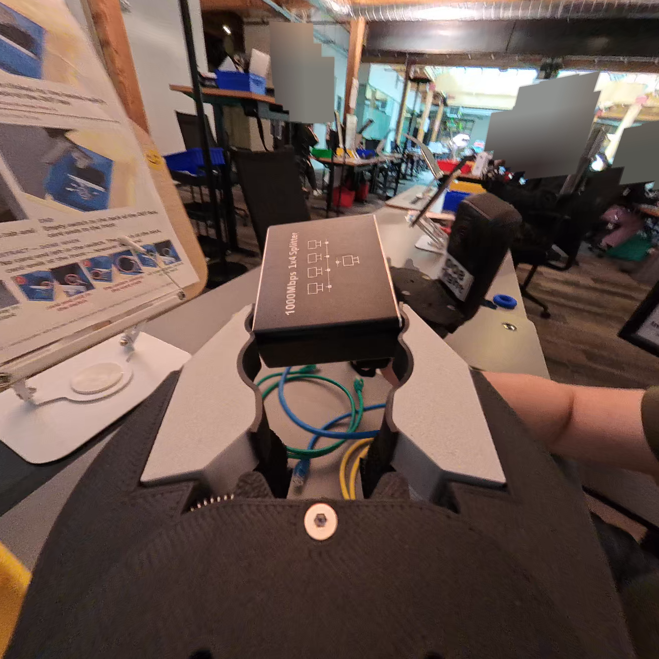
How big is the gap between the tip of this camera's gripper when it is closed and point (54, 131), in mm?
359

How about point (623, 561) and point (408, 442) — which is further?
point (623, 561)

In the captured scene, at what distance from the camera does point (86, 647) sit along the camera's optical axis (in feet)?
0.124

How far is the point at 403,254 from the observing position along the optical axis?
3.788 ft

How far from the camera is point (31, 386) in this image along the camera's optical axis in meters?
0.396

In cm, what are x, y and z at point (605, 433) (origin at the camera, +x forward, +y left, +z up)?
(33.4, -33.3, -12.6)

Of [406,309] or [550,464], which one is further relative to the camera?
[406,309]

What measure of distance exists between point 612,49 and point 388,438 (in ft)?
22.409

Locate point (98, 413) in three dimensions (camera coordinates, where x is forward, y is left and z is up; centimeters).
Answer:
(37.5, 31.3, -11.4)

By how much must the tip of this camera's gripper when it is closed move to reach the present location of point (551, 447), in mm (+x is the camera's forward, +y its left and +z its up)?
(234, -311, -179)

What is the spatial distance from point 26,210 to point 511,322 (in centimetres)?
89.0

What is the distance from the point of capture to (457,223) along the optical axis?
0.215 m

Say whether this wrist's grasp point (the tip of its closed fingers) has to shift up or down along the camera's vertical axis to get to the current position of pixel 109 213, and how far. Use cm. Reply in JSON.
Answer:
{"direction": "up", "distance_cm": 12.2}

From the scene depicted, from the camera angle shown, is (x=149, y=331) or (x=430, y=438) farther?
(x=149, y=331)

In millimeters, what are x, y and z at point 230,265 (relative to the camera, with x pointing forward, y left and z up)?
(2288, 822, 530)

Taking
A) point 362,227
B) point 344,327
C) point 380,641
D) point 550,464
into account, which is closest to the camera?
point 380,641

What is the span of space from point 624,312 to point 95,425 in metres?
3.635

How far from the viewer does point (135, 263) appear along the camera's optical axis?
34.7 centimetres

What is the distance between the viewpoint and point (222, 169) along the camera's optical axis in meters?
2.295

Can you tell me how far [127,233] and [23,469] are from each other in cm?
29.4

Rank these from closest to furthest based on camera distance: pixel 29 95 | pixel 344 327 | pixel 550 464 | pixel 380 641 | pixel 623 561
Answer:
pixel 380 641 → pixel 550 464 → pixel 344 327 → pixel 29 95 → pixel 623 561

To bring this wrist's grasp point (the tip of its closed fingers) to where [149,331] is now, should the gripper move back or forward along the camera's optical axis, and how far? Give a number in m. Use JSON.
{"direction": "forward", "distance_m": 0.380}

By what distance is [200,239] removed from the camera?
264.3 cm

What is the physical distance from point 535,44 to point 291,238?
6640mm

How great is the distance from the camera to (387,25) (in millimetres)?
4915

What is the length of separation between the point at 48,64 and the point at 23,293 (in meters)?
0.235

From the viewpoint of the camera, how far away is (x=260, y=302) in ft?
0.406
